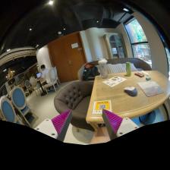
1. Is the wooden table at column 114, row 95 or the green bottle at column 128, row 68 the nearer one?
Should be the wooden table.
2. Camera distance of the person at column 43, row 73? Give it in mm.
It's roughly 2217 mm from the lens.
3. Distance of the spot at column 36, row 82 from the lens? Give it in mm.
2568 mm, roughly.
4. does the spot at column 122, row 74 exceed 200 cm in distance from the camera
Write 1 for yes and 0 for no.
0
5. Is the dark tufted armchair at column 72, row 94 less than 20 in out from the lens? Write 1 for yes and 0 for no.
0
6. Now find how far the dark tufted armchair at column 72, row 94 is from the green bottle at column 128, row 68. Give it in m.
roughly 0.742 m
